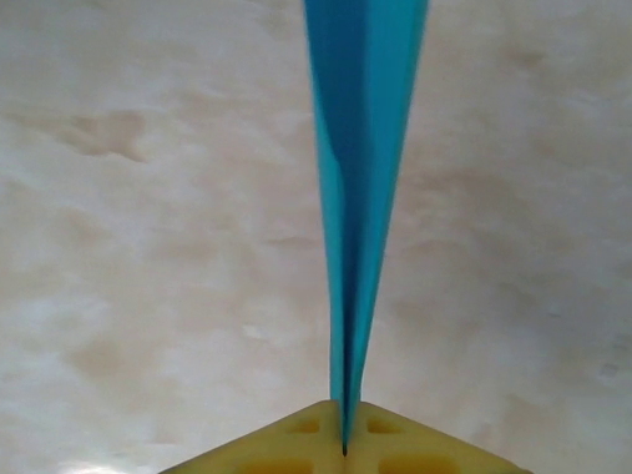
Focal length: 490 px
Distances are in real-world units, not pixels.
The Euclidean distance from the point at x=23, y=339 to the point at x=23, y=372 measures 16 mm.
distance from the point at x=551, y=386 to the point at x=115, y=348 is roughly 205 mm
The camera depth at the point at x=220, y=247 is 243 mm.
Along the camera's viewing axis, the point at x=23, y=339 is 247 mm out.
